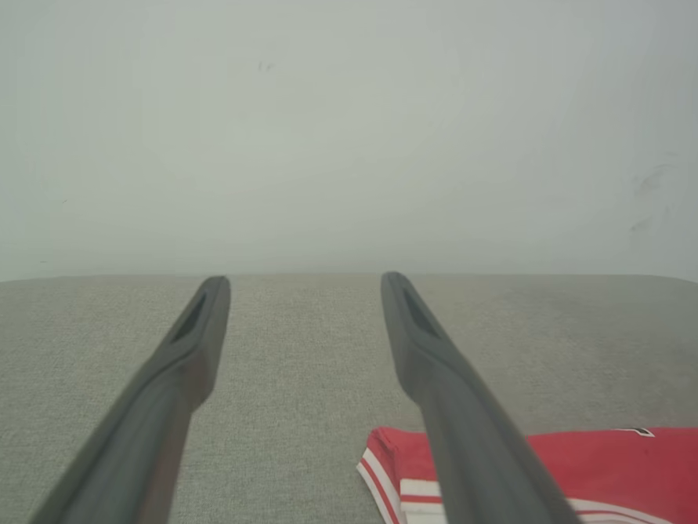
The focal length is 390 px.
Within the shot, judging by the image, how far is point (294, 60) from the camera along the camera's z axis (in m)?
0.550

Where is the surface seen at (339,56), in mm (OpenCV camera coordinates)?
(-14, -303, 559)

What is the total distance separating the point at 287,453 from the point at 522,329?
28.6 centimetres

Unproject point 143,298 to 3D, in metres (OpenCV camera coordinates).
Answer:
(-0.235, 0.042, 0.426)

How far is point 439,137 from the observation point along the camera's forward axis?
2.114 ft

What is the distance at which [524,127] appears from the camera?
2.179 feet

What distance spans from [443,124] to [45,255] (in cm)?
70.8

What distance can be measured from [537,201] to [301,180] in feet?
1.457

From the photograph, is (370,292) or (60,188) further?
(60,188)

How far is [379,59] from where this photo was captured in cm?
57.2

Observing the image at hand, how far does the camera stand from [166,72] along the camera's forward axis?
0.525 meters

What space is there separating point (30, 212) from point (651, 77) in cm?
106.5

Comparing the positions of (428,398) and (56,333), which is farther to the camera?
(56,333)

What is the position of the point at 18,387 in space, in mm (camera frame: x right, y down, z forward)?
(-266, 101, 287)

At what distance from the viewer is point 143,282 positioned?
0.466m

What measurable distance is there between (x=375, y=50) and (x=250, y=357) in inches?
18.64

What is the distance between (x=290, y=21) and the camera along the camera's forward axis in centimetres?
52.7

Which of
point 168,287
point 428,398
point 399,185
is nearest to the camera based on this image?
point 428,398

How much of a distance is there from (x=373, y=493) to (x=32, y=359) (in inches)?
12.17

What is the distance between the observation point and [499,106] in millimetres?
639

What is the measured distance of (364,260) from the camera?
0.726m

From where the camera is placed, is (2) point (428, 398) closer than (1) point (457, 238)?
Yes

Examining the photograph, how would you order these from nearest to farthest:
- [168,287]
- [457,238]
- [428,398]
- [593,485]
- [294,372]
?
1. [428,398]
2. [593,485]
3. [294,372]
4. [168,287]
5. [457,238]
